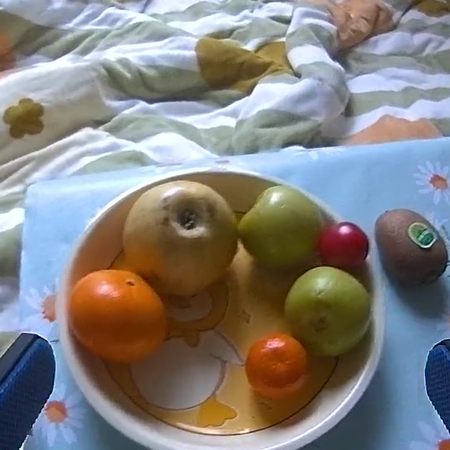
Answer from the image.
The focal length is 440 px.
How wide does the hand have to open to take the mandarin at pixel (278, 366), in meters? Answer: 0.034 m
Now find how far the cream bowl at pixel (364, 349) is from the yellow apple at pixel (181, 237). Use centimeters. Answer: 12.6 cm
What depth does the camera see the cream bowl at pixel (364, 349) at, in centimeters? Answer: 24.7 cm
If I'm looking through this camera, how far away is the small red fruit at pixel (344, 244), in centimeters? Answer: 26.5 cm
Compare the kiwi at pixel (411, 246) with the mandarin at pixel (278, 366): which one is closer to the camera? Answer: the mandarin
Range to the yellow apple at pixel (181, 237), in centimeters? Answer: 24.7 cm
